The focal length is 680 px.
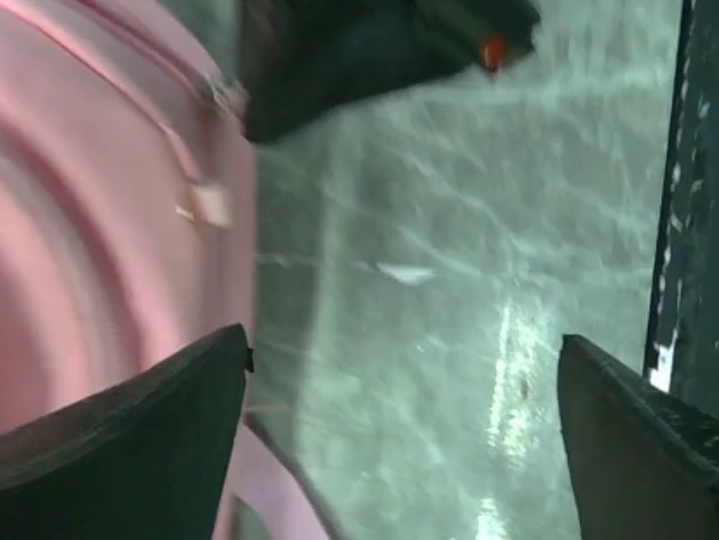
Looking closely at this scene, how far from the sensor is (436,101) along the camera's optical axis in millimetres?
304

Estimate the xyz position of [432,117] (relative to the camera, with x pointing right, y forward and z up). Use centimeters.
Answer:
(3.3, 30.4, 6.8)

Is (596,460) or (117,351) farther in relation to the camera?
(117,351)

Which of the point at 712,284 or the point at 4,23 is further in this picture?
the point at 712,284

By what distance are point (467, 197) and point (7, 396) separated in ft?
0.652

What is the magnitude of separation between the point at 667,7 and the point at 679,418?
0.879 feet

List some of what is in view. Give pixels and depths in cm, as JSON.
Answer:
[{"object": "bag", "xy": [13, 192], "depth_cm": 17.1}]

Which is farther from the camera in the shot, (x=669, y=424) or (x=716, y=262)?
(x=716, y=262)

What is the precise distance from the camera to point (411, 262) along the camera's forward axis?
309 mm

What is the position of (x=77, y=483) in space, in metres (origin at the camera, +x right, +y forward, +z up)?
(-0.033, 0.083, -0.025)

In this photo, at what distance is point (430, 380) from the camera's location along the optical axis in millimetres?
312

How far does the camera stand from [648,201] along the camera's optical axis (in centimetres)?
30.4

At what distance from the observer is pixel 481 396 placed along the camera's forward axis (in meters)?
0.311

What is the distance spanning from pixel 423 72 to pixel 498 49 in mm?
32

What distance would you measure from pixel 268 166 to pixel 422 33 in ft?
0.458

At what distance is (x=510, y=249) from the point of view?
307 millimetres

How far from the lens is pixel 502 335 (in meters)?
0.309

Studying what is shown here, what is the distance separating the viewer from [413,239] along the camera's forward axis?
308mm
